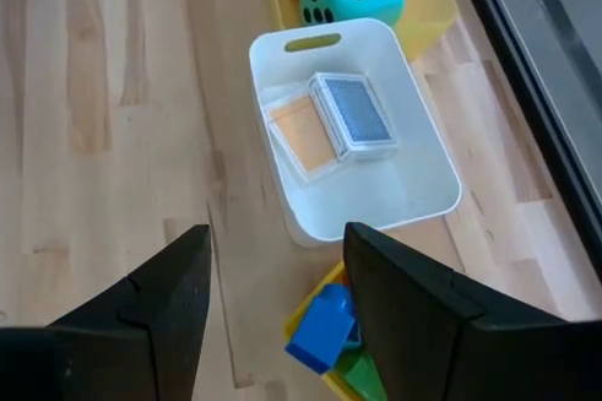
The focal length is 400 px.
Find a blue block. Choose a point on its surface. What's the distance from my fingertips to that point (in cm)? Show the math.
Where the fingertips would meet: at (286, 246), depth: about 10.9 cm
Blue block: at (325, 328), depth: about 27.1 cm
Forward = object depth - fingertip depth = 27.1 - 10.9 = 16.2 cm
Right of the fingertips: about 4.3 cm
Down from the fingertips: about 8.4 cm
Distance = sqrt(forward^2 + right^2 + down^2) = sqrt(16.2^2 + 4.3^2 + 8.4^2) = 18.7 cm
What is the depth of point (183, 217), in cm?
38.3
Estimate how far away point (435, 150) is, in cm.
33.6
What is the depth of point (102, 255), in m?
0.367
